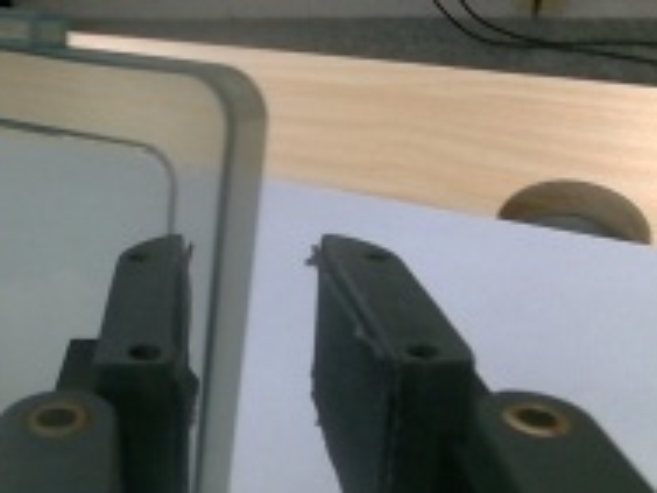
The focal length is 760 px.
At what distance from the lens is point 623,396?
0.724 feet

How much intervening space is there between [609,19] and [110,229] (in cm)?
151.4

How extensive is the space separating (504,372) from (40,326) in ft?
0.444

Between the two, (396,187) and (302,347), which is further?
(396,187)

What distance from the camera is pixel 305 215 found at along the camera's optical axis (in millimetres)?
273

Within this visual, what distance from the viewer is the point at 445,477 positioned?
8.2 cm

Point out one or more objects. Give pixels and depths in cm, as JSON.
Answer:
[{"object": "round knob", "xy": [574, 208], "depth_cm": 29.7}]

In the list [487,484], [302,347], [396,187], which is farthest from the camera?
[396,187]

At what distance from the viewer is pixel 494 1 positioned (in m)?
1.503

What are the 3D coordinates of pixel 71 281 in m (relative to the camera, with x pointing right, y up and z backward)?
(-0.049, -0.007, -0.141)

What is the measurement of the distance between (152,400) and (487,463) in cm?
3.2

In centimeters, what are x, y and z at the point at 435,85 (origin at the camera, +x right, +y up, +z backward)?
(4.5, 7.1, -35.0)

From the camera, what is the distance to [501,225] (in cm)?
26.5

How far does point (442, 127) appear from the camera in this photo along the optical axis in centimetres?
33.1

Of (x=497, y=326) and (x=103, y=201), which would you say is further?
(x=497, y=326)

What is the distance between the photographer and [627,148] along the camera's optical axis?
31.4cm

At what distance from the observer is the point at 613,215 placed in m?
0.293

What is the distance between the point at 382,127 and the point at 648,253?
0.122 meters
